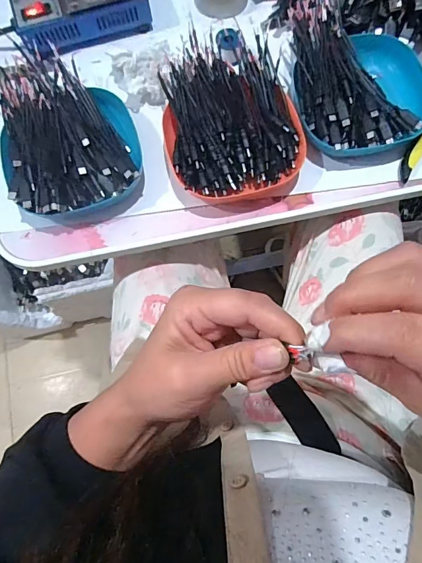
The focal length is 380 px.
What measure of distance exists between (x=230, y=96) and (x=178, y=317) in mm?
284

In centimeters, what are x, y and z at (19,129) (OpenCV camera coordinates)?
(-19.2, -15.2, 40.2)

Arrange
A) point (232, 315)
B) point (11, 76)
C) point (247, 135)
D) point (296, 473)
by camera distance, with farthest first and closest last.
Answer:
point (11, 76)
point (247, 135)
point (296, 473)
point (232, 315)

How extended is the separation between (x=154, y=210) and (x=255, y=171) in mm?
112

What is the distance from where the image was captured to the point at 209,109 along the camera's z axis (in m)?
0.397

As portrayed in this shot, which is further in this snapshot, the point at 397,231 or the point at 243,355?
the point at 397,231

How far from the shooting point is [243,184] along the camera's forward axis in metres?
0.390

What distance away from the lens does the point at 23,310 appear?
2.900 feet

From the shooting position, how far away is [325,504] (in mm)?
231

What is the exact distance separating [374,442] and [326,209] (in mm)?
243

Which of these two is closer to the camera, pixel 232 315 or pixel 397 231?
pixel 232 315

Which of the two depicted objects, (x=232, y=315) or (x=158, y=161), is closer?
(x=232, y=315)

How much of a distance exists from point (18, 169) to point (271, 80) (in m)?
0.272

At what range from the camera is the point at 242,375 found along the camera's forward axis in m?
0.203

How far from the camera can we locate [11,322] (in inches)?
30.67

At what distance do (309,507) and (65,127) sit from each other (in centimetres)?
40.6

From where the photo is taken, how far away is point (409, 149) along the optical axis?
15.92 inches

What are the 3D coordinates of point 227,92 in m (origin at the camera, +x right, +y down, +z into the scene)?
(0.018, -0.193, 0.401)

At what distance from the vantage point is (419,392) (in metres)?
0.178

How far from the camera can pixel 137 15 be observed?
46.5 centimetres

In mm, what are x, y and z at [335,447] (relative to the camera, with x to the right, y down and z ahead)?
(114, 151, 334)

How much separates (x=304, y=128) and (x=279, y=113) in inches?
1.16

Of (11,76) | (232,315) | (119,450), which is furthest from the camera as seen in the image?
(11,76)
